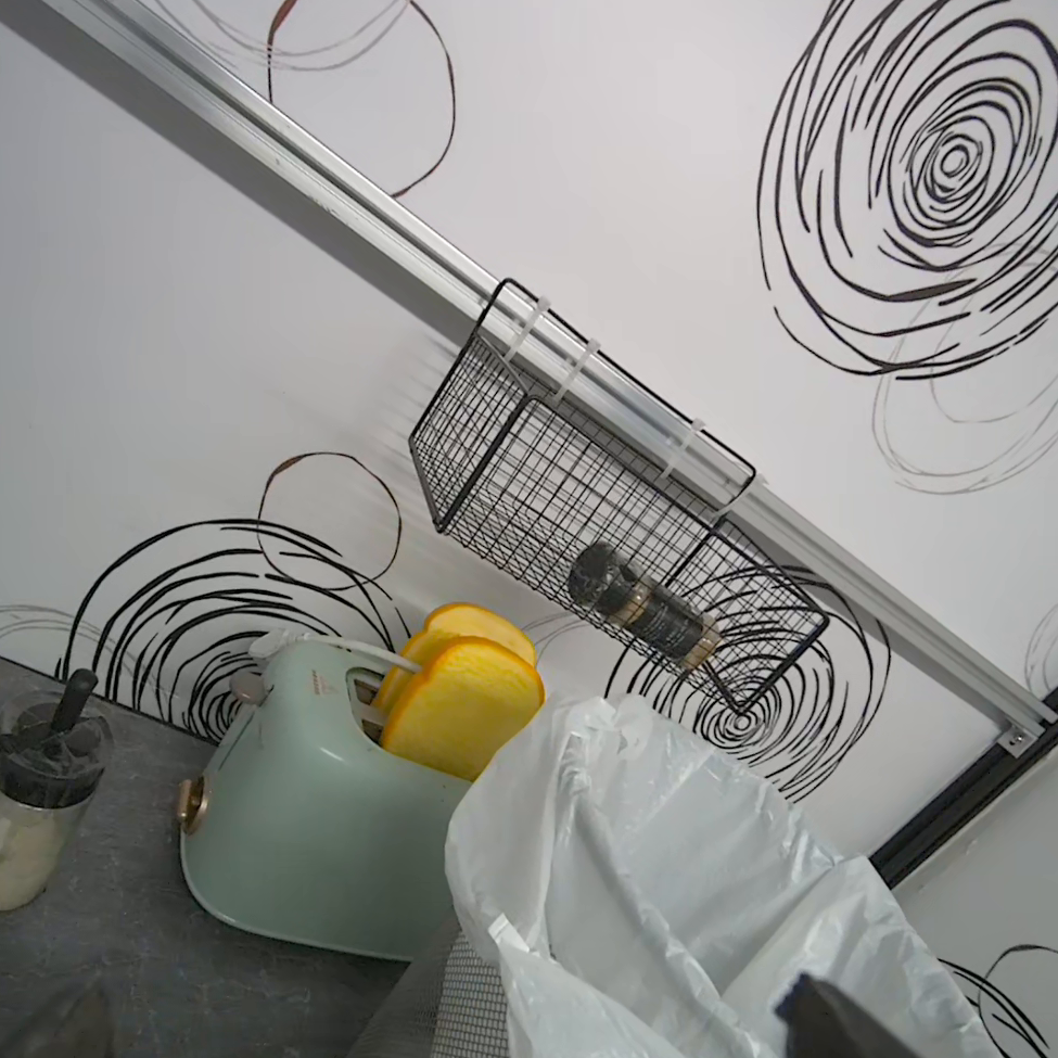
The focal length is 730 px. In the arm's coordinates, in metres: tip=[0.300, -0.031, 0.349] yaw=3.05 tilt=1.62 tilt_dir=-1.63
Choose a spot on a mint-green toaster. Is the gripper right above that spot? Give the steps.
Mint-green toaster: at (314, 821)
Where the gripper would land: below the picture
Gap right in the picture ~ 0.052 m
Gap up in the picture ~ 0.296 m
Picture right, in the arm's axes = (cos(yaw), sin(yaw)) = (cos(3.05), sin(3.05)) = (-0.996, 0.091)
Picture up, in the arm's axes = (-sin(yaw), cos(yaw)) = (-0.091, -0.996)
Move = gap right * picture right + gap up * picture up = 0.052 * (-0.996, 0.091) + 0.296 * (-0.091, -0.996) = (-0.079, -0.290) m
Goal = tip + move = (0.300, -0.031) + (-0.079, -0.290) = (0.221, -0.321) m
Length of the move = sqrt((-0.079)**2 + (-0.290)**2) = 0.301 m
Lined up (within 0.02 m)? 0.301 >= 0.02, so no
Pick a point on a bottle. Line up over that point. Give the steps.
Bottle: at (603, 586)
Where the gripper would land: below the picture
Gap right in the picture ~ 0.136 m
Gap up in the picture ~ 0.355 m
Picture right, in the arm's axes = (cos(yaw), sin(yaw)) = (cos(3.05), sin(3.05)) = (-0.996, 0.091)
Picture up, in the arm's axes = (-sin(yaw), cos(yaw)) = (-0.091, -0.996)
Move = gap right * picture right + gap up * picture up = 0.136 * (-0.996, 0.091) + 0.355 * (-0.091, -0.996) = (-0.168, -0.341) m
Goal = tip + move = (0.300, -0.031) + (-0.168, -0.341) = (0.132, -0.372) m
Length of the move = sqrt((-0.168)**2 + (-0.341)**2) = 0.380 m
Already lined up (within 0.02 m)? 0.380 >= 0.02, so no
